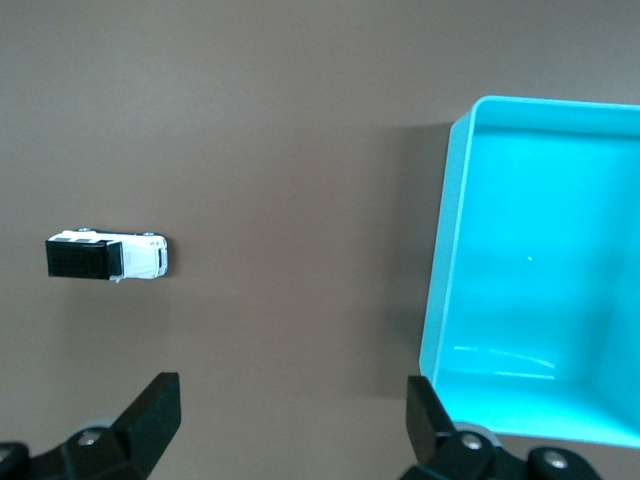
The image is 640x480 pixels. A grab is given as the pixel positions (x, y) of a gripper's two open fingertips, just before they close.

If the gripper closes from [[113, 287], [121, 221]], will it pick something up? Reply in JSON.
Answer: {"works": true}

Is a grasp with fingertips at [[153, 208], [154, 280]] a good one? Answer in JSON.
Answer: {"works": false, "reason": "off_balance"}

